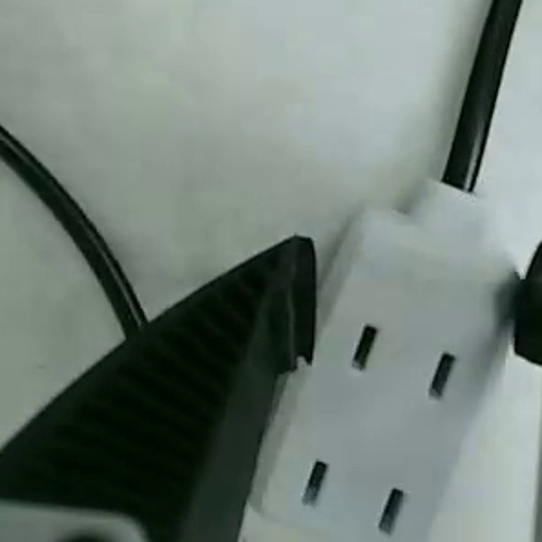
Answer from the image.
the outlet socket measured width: 2.7 cm
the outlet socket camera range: 13.0 cm
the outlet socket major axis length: 6.0 cm
